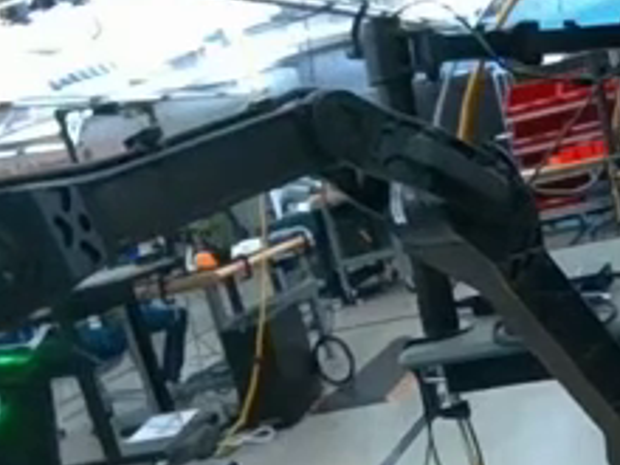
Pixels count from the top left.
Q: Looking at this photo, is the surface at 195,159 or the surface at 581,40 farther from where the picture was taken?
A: surface at 581,40
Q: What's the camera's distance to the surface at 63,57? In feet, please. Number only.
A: 17.8
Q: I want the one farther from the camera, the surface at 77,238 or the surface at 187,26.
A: surface at 187,26
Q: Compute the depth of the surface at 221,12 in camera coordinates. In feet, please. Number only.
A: 17.2
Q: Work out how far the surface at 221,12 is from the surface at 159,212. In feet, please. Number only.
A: 16.2
